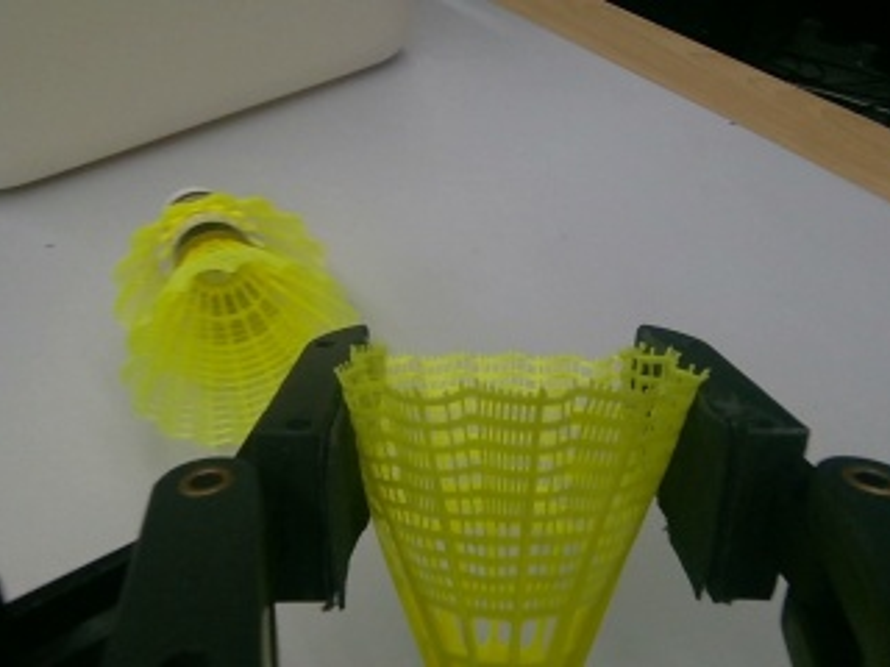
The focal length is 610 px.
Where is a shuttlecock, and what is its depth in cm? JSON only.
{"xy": [229, 295], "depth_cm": 20.3}
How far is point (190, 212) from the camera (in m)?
0.176
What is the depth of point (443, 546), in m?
0.077
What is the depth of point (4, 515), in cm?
17.3
